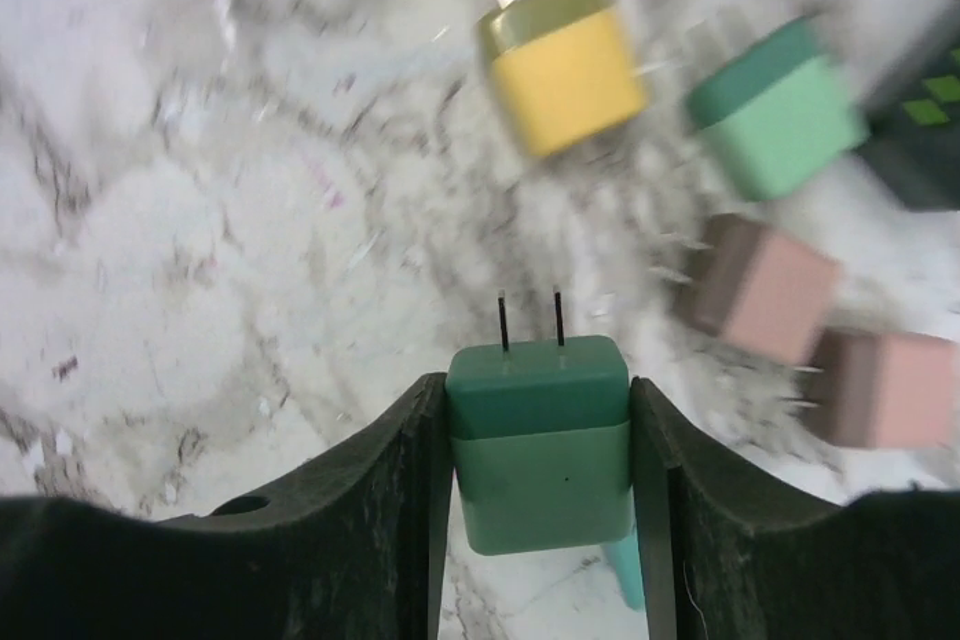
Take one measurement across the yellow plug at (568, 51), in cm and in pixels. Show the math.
Physical size ≈ 4.3 cm
Edge pixels: (492, 77), (625, 33)
Apparent size = √((625 - 492)² + (77 - 33)²) = 140 px
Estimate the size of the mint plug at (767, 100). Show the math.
Physical size ≈ 4.3 cm
Edge pixels: (738, 58), (817, 170)
Apparent size = √((817 - 738)² + (170 - 58)²) = 137 px
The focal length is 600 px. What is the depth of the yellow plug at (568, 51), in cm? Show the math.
Distance = focal length × physical size / apparent size = 600 × 4.3 / 140 = 18.4 cm
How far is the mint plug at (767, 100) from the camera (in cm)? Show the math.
Distance = focal length × physical size / apparent size = 600 × 4.3 / 137 = 18.8 cm
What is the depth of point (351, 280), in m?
0.207
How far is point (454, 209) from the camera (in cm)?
20.8
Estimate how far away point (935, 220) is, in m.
0.225
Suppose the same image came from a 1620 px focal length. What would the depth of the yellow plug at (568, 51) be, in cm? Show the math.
Distance = focal length × physical size / apparent size = 1620 × 4.3 / 140 = 49.8 cm
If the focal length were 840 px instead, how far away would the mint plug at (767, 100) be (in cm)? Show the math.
Distance = focal length × physical size / apparent size = 840 × 4.3 / 137 = 26.4 cm
